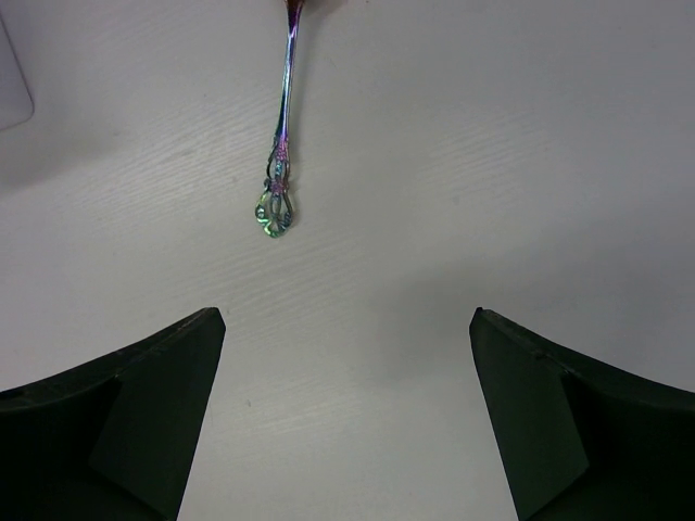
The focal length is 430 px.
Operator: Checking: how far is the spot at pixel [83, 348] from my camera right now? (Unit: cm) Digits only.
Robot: 31.3
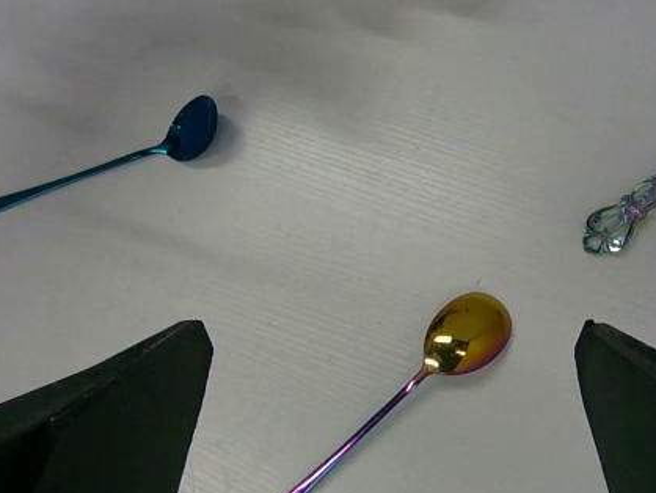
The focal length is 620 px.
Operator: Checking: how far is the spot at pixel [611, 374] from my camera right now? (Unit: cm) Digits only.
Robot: 12.0
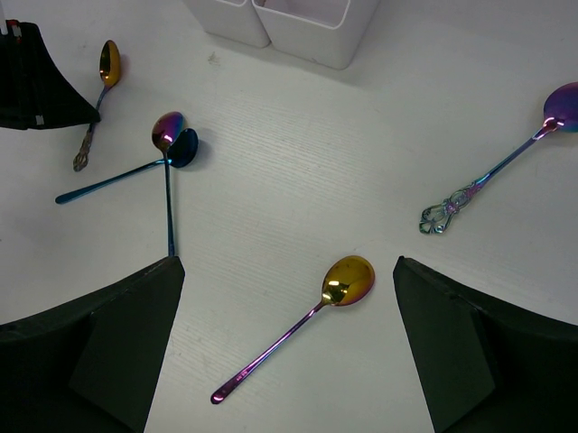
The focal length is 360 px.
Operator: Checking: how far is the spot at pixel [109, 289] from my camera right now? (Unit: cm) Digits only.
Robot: 10.6
